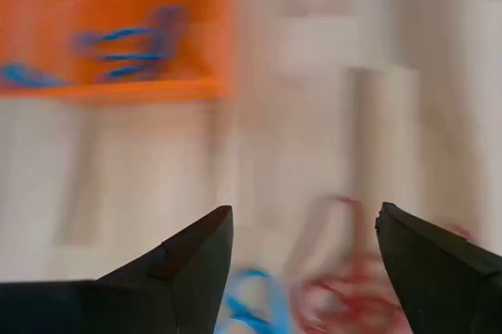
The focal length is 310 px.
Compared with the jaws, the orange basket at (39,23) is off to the left.
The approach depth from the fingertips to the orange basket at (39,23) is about 143 millimetres.
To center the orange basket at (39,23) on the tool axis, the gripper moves 183 millimetres left and 75 millimetres up.
